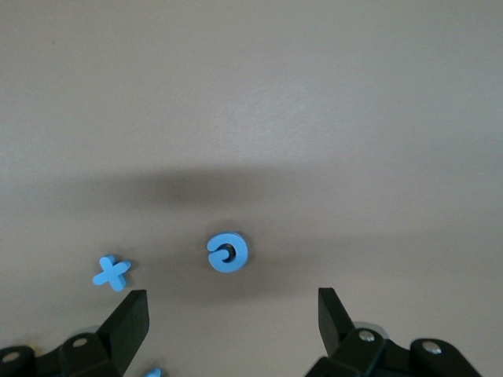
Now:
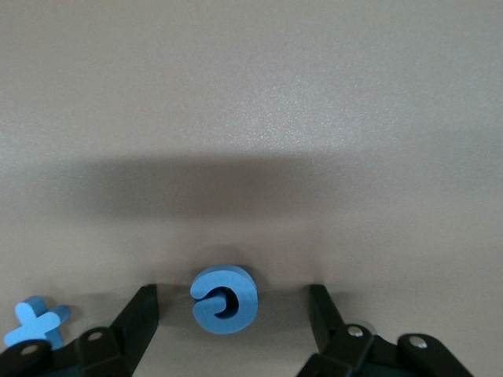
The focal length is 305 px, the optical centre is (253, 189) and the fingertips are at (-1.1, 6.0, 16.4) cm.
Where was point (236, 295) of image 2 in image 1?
[234, 248]
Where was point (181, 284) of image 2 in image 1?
[201, 244]
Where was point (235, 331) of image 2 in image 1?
[235, 270]
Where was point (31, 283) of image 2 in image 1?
[107, 246]
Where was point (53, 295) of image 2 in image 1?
[120, 254]
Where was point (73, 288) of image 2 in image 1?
[132, 249]
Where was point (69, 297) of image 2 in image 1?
[130, 254]
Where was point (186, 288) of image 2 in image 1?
[205, 245]
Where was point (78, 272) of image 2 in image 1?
[136, 239]
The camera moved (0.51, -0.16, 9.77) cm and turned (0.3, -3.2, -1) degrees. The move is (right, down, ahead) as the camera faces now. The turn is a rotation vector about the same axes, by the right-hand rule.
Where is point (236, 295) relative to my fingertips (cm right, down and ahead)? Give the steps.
In image 1: (234, 248)
Lens distortion: small
Without the rotation = (234, 248) rotated by (-0.3, 3.2, 1) degrees = (250, 249)
Disparity in y = 249 - 295 = -46 px
Pixels from centre = 249 - 189 = 60 px
Depth = (focal length * move down - pixels from centre * move ahead) / disparity = (305 * (-0.16) - 60 * 9.77) / (-46) = (-48.8 - 586.2) / (-46) = -635 / (-46) = 13.8 cm
Right of the camera = (x - centre x) * depth / focal length = (236 - 253) * 13.8 / 305 = -0.8 cm
Down from the camera = (y - centre y) * depth / focal length = (295 - 189) * 13.8 / 305 = 4.8 cm
Offset = (right, down, depth) - fingertips = (-0.8, 4.8, 13.8) - (-1.1, 6.0, 16.4) = (0.3, -1.2, -2.6) cm
Would closing now pinch that exact spot? maybe
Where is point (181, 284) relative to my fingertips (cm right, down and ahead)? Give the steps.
In image 1: (201, 244)
Lens distortion: small
Without the rotation = (201, 244) rotated by (-0.3, 3.2, 1) degrees = (217, 244)
Disparity in y = 244 - 284 = -40 px
Pixels from centre = 244 - 189 = 55 px
Depth = (focal length * move down - pixels from centre * move ahead) / disparity = (305 * (-0.16) - 55 * 9.77) / (-40) = (-48.8 - 537.35) / (-40) = -586.15 / (-40) = 14.7 cm
Right of the camera = (x - centre x) * depth / focal length = (181 - 253) * 14.7 / 305 = -3.5 cm
Down from the camera = (y - centre y) * depth / focal length = (284 - 189) * 14.7 / 305 = 4.6 cm
Offset = (right, down, depth) - fingertips = (-3.5, 4.6, 14.7) - (-1.1, 6.0, 16.4) = (-2.4, -1.4, -1.7) cm
Would closing now pinch that exact spot? maybe
